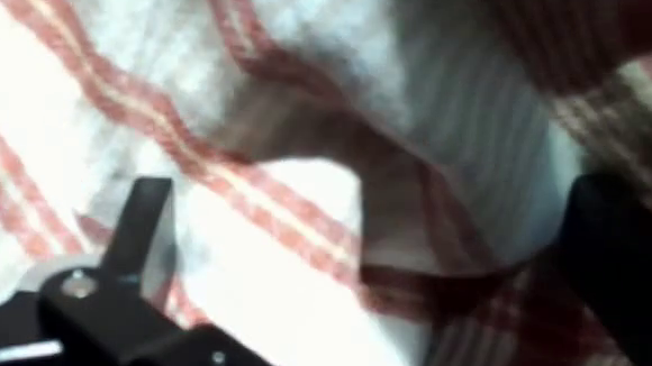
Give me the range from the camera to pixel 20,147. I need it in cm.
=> 16.0
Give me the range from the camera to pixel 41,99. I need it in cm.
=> 15.9
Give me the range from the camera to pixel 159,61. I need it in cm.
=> 15.1
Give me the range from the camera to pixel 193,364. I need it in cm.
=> 9.3
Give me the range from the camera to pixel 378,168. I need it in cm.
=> 16.6
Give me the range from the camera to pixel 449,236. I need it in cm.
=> 17.0
